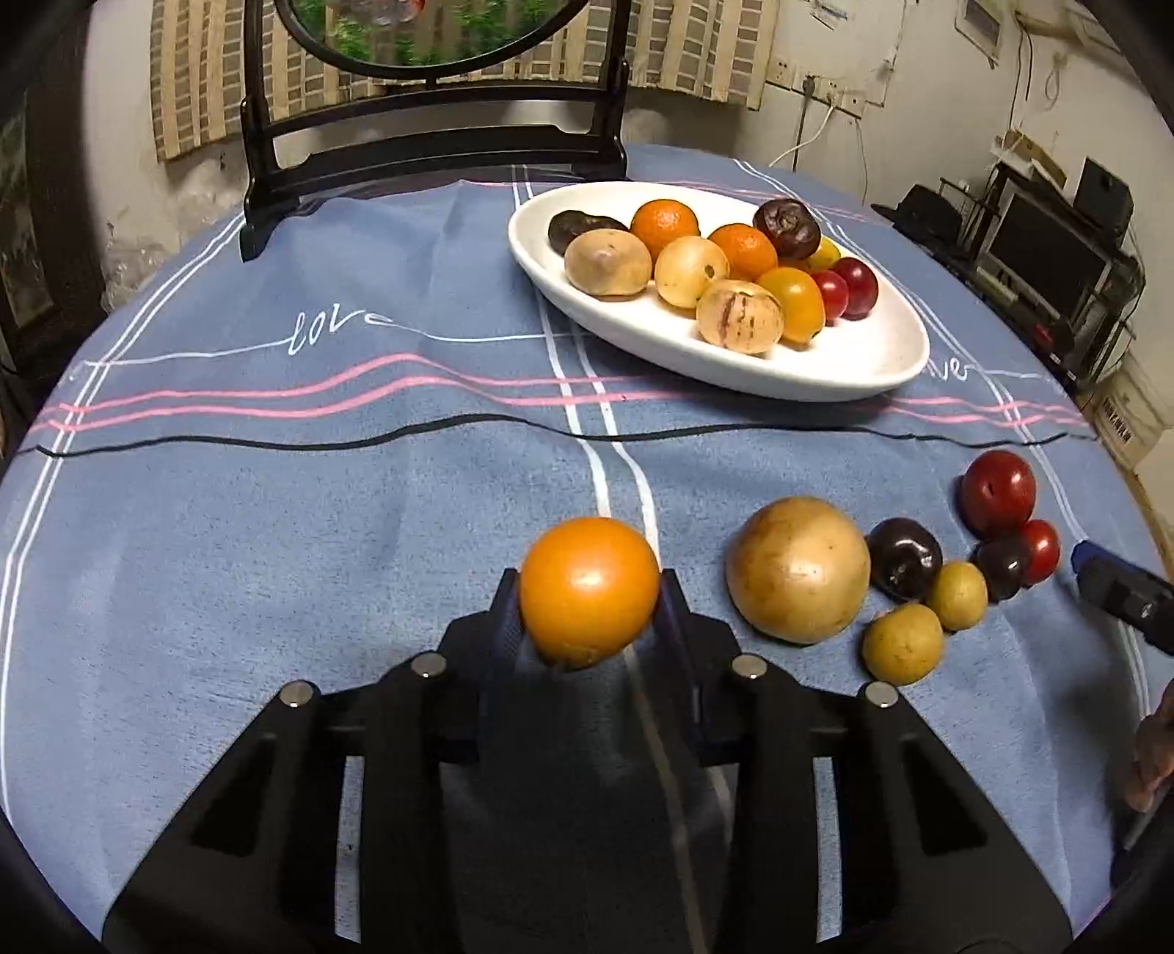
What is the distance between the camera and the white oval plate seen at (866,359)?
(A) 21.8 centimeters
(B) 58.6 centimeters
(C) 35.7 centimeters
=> A
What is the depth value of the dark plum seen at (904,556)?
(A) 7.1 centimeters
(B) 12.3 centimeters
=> B
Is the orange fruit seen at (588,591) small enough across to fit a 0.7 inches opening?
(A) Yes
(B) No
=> B
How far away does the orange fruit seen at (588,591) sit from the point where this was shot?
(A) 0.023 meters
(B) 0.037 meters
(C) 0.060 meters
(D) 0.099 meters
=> D
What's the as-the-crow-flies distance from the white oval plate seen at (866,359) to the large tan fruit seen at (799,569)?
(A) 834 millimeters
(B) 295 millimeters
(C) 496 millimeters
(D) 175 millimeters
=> D
